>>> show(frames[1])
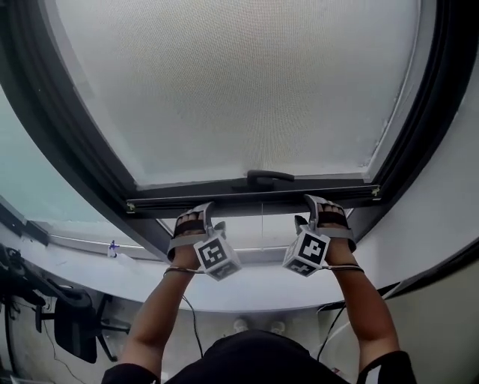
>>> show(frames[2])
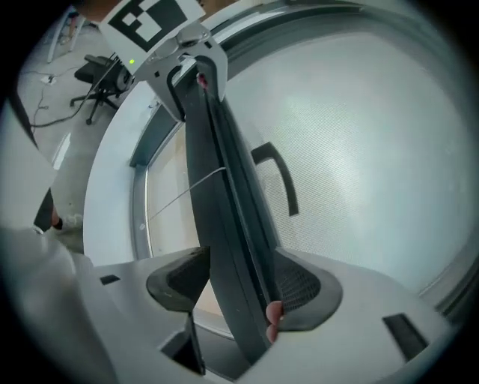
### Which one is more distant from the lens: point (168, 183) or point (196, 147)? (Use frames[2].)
point (168, 183)

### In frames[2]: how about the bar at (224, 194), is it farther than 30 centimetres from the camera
no

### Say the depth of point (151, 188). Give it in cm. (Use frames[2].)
54.3 centimetres

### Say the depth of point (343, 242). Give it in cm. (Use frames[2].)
12.8 centimetres

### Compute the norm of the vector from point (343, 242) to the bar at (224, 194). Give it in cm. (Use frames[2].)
19.1 centimetres

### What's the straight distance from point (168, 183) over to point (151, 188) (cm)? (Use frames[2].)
20.9 centimetres

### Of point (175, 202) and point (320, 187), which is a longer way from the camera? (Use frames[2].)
point (175, 202)

